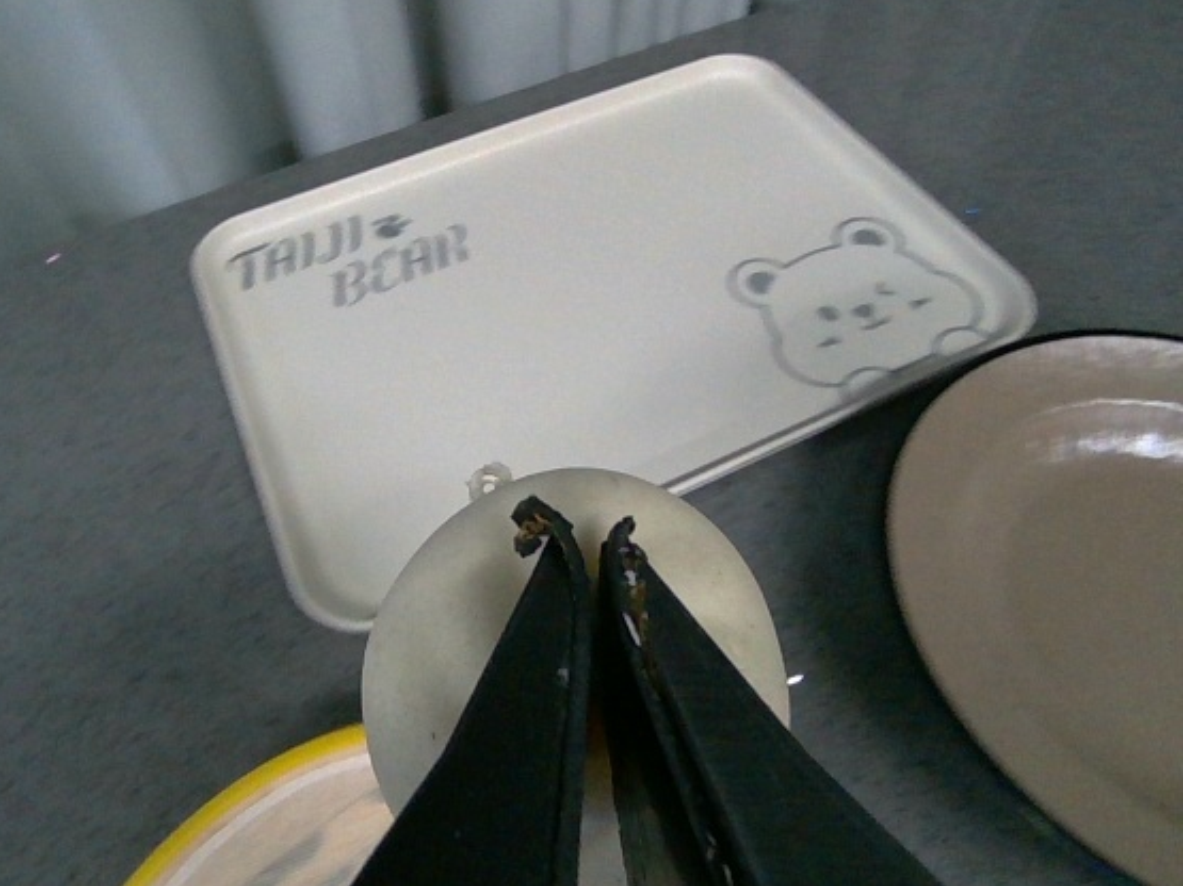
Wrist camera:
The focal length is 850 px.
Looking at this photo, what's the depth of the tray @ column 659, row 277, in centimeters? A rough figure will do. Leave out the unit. 46
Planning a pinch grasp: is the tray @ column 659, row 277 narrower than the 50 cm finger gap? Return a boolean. True
